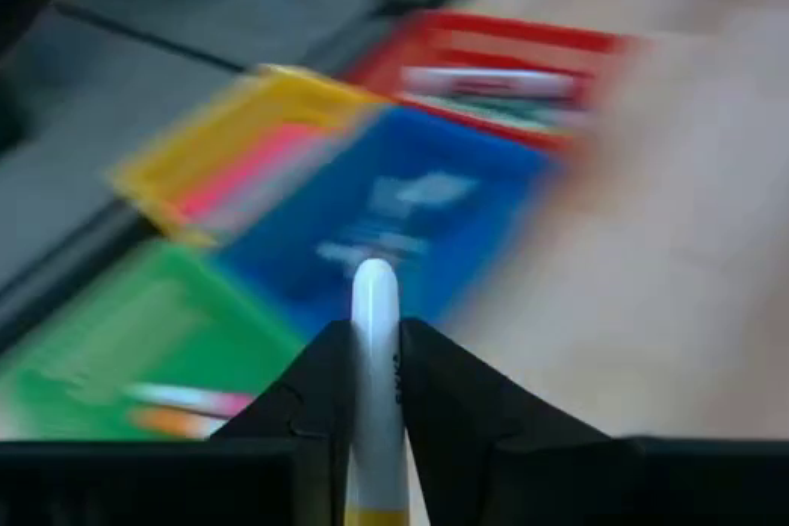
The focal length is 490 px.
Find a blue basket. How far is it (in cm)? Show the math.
Position in the image: (416, 150)
Endpoints: (337, 157), (456, 296)
Apparent size = √((456 − 337)² + (296 − 157)²) = 183 px
Actual size ≈ 11.1 cm
Distance from the camera = focal length × actual size / apparent size = 490 × 11.1 / 183 = 29.7 cm
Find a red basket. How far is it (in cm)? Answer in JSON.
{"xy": [443, 40], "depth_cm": 38.5}
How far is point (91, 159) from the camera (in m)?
2.10
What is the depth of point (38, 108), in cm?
255.3
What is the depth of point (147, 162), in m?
0.34
